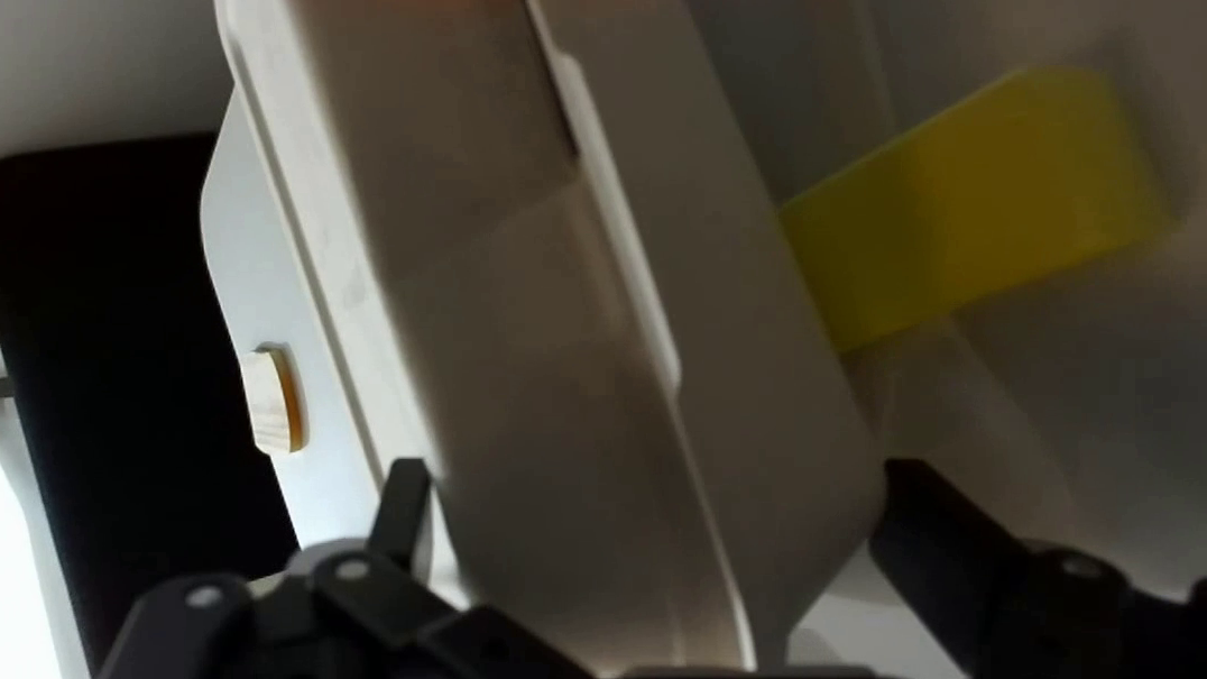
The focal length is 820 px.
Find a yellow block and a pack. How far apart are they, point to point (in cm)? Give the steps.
Yellow block: at (982, 202), depth ≈ 13.2 cm
Pack: at (534, 337), depth ≈ 13.5 cm
Difference in the image plane ≈ 7.5 cm
Depth difference = 13.5 - 13.2 = 0.3 cm
Straight-line distance = sqrt(difference in the image plane^2 + depth difference^2) = sqrt(7.5^2 + 0.3^2) = 7.5 cm
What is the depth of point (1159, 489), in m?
0.14
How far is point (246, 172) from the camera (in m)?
0.47
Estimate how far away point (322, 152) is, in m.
0.14
